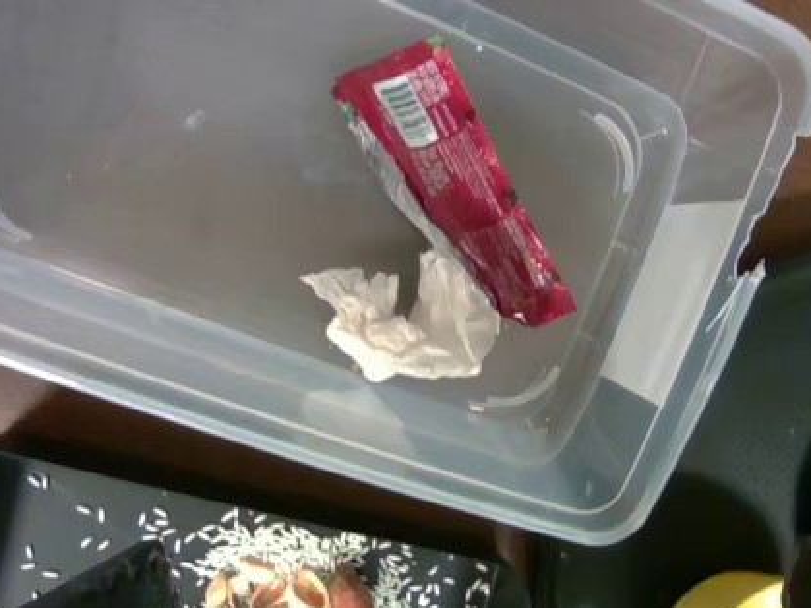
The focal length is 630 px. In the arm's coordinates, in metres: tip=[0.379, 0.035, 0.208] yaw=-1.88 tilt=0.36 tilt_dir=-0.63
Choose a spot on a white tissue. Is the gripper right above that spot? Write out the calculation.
White tissue: at (434, 345)
Spot straight below the gripper: (433, 378)
Gap right in the image ≈ 0.001 m
Gap up in the image ≈ 0.015 m
Image right, in the arm's axes = (cos(yaw), sin(yaw)) = (cos(-1.88), sin(-1.88)) = (-0.304, -0.953)
Image up, in the arm's axes = (-sin(yaw), cos(yaw)) = (0.953, -0.304)
Move = gap right × image right + gap up × image up = 0.001 × (-0.304, -0.953) + 0.015 × (0.953, -0.304) = (0.014, -0.006) m
Target = tip + move = (0.379, 0.035) + (0.014, -0.006) = (0.393, 0.029) m
Distance to move = √(0.014² + (-0.006)²) = 0.015 m
Lined up (within 0.02 m)? 0.015 < 0.02, so yes
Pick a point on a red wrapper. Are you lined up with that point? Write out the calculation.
Red wrapper: at (403, 99)
Spot straight below the gripper: (433, 378)
Gap right in the image ≈ -0.013 m
Gap up in the image ≈ 0.120 m
Image right, in the arm's axes = (cos(yaw), sin(yaw)) = (cos(-1.88), sin(-1.88)) = (-0.304, -0.953)
Image up, in the arm's axes = (-sin(yaw), cos(yaw)) = (0.953, -0.304)
Move = gap right × image right + gap up × image up = -0.013 × (-0.304, -0.953) + 0.120 × (0.953, -0.304) = (0.118, -0.024) m
Target = tip + move = (0.379, 0.035) + (0.118, -0.024) = (0.497, 0.011) m
Distance to move = √(0.118² + (-0.024)²) = 0.120 m
Lined up (within 0.02 m)? 0.120 ≥ 0.02, so no
